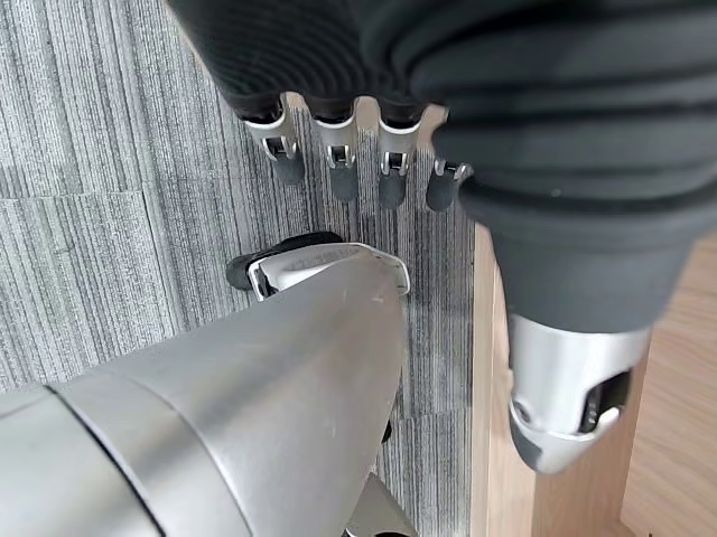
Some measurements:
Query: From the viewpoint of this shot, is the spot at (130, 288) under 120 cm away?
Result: yes
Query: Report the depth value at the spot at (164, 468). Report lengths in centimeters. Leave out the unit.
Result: 6.7
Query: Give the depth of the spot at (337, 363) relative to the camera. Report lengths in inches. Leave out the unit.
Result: 4.6
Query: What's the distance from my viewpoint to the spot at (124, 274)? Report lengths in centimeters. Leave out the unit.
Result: 52.1
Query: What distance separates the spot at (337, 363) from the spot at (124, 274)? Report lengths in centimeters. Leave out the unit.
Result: 53.4
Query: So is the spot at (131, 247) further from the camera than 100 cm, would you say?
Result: no
